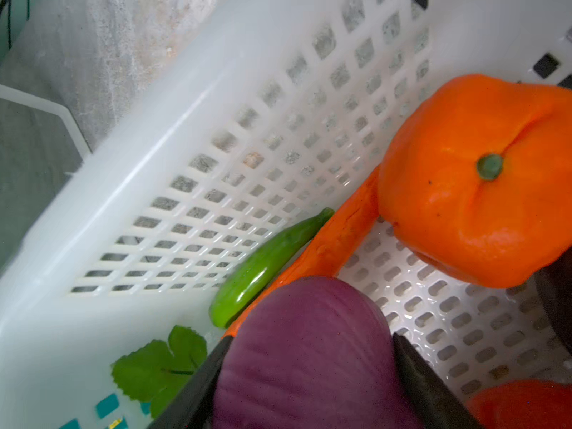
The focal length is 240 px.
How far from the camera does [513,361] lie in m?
0.112

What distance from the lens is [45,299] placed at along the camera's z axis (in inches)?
3.92

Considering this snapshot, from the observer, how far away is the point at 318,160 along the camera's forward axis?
108 mm

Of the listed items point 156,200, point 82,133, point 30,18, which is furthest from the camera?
point 30,18

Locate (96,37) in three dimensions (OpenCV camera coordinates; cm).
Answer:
(-18.0, -16.0, 25.1)

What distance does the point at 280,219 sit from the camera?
0.133m

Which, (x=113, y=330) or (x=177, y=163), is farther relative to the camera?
(x=113, y=330)

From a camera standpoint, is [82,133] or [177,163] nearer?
[177,163]

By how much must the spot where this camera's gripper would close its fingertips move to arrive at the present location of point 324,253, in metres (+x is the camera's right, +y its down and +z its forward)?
(0.011, -0.030, 0.030)

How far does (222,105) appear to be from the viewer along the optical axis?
2.79 inches

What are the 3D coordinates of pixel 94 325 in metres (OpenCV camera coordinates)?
(-0.086, 0.047, 0.120)

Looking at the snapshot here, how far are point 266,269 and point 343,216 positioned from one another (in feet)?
0.171

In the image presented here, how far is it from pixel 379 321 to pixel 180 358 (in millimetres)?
119

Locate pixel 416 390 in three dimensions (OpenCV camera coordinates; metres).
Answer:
(0.035, 0.044, 0.062)

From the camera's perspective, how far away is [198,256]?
12.6 centimetres

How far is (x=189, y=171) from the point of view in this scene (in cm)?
8.3

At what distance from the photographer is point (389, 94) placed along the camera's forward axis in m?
0.094

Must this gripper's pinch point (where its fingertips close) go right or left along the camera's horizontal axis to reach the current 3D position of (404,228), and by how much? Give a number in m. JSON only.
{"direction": "right", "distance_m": 0.033}

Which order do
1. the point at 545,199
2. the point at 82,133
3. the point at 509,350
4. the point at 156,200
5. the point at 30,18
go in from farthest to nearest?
the point at 30,18
the point at 82,133
the point at 509,350
the point at 156,200
the point at 545,199

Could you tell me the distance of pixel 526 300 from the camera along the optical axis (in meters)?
0.110

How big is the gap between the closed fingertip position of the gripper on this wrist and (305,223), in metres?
0.064

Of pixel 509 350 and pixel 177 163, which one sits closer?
pixel 177 163

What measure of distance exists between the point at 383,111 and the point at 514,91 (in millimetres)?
44

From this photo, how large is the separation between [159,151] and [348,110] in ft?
0.221

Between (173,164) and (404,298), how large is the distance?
0.131 meters

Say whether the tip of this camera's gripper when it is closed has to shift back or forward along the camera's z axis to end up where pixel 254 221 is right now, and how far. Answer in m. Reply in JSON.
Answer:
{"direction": "forward", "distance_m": 0.030}

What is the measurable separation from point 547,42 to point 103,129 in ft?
1.026
